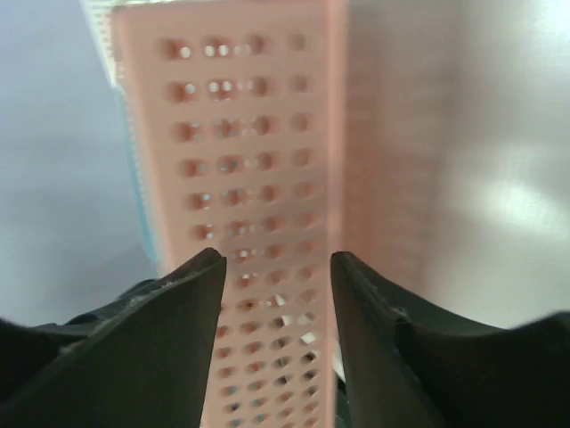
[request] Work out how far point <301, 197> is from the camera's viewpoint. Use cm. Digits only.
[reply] 14.0
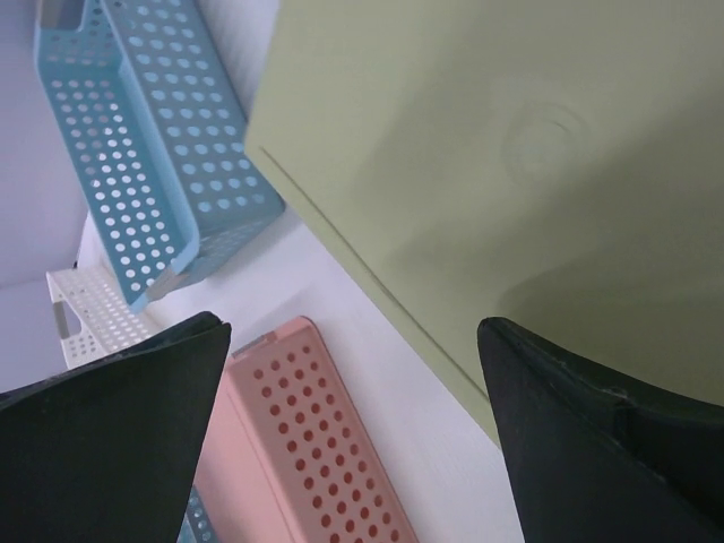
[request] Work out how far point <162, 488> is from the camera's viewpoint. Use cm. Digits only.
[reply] 10.3
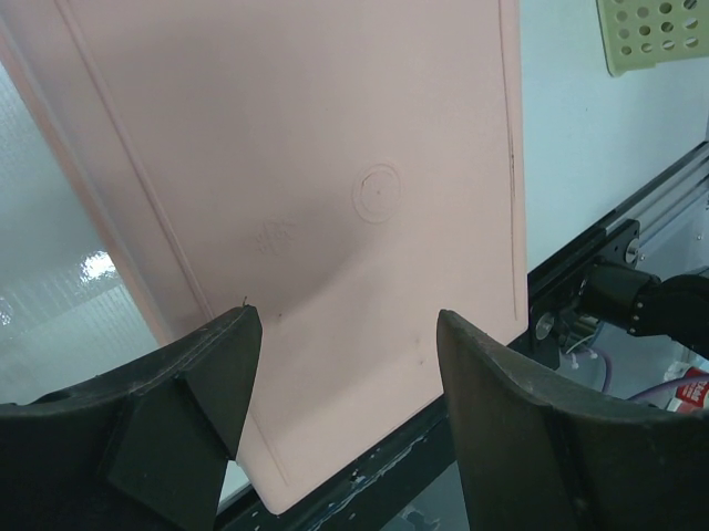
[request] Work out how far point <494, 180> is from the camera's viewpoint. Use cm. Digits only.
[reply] 21.2
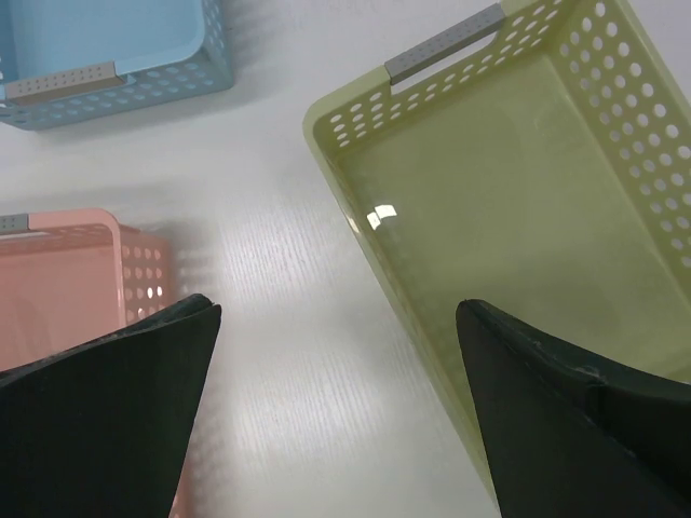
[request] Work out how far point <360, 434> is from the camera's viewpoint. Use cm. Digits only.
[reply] 33.8
